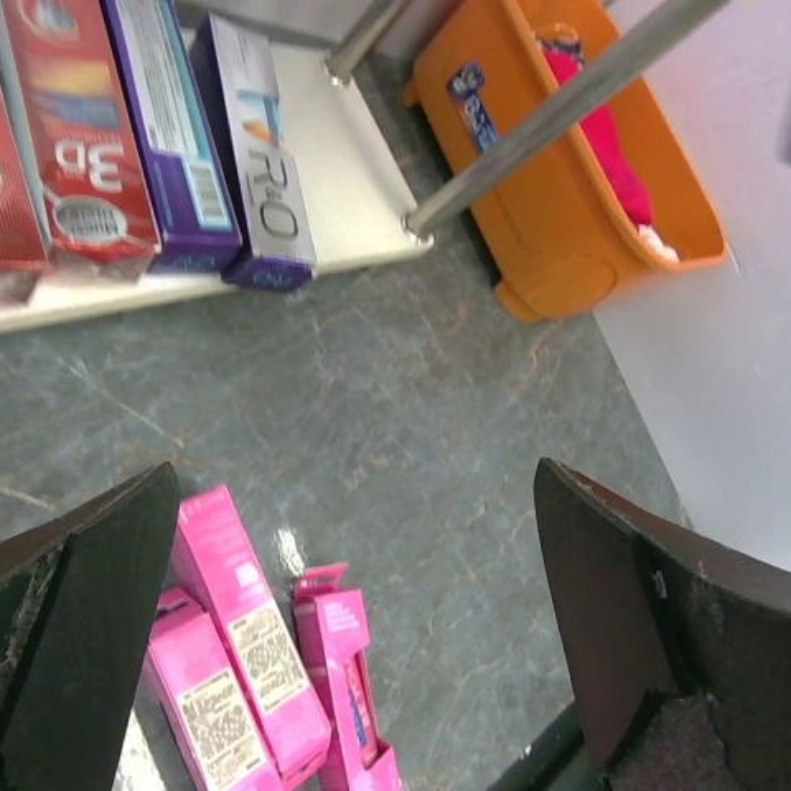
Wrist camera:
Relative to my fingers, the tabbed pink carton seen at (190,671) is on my left.
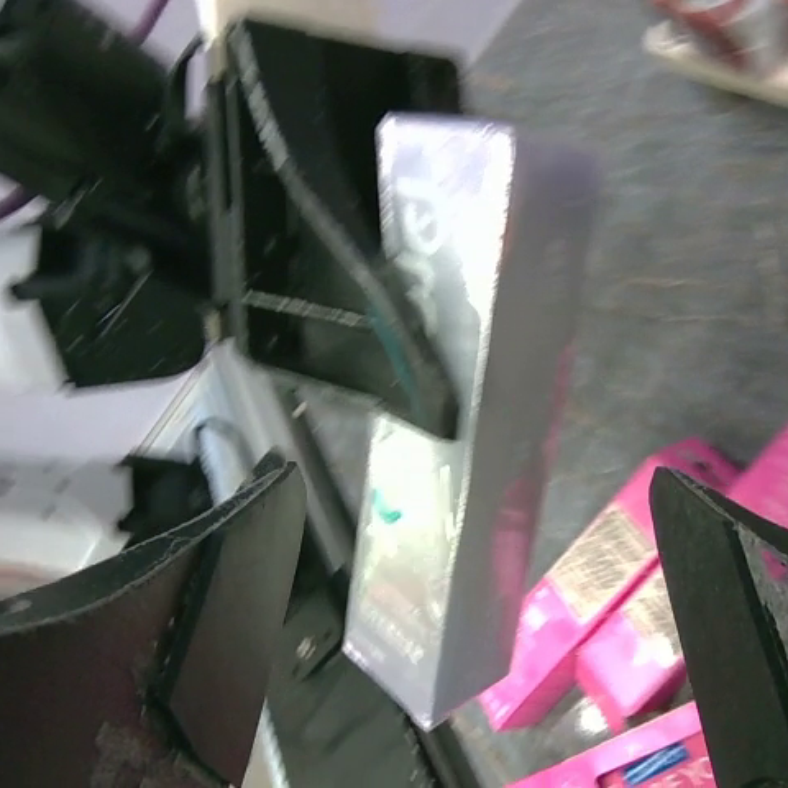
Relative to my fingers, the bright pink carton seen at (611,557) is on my right.
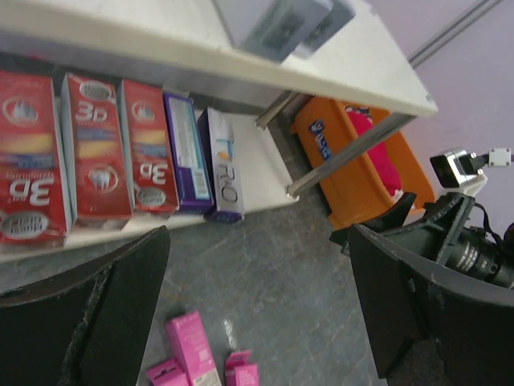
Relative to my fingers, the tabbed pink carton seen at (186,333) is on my left.
